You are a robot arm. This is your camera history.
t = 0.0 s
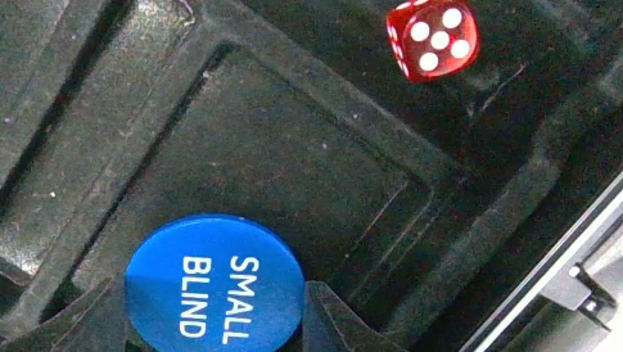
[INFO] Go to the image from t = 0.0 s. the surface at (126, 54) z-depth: 14.8cm.
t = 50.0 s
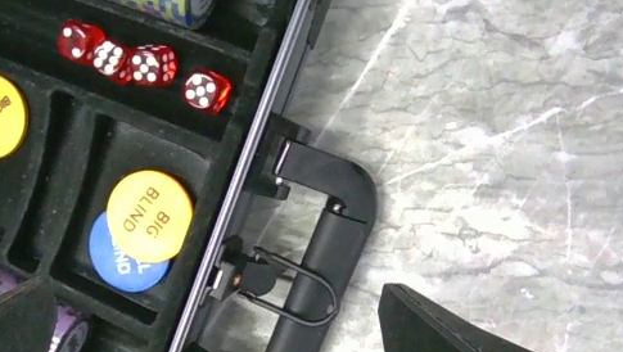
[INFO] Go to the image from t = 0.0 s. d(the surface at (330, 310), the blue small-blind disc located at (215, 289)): 3.8cm.
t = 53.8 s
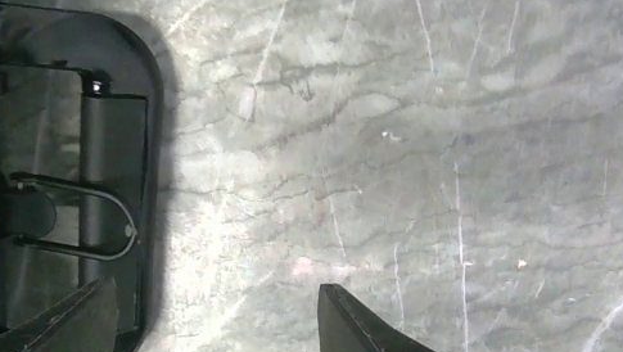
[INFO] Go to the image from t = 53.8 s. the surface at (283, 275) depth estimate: 21.1cm.
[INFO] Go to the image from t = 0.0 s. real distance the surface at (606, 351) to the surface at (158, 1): 18.7cm.
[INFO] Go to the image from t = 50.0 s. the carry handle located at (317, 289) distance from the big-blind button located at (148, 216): 9.6cm.
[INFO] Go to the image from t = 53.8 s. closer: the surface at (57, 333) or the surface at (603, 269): The surface at (57, 333).
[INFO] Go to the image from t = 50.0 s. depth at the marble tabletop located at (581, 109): 27.2cm.
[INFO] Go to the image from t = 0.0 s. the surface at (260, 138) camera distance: 16.0cm.
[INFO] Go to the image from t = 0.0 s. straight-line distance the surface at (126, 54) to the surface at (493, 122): 9.9cm.
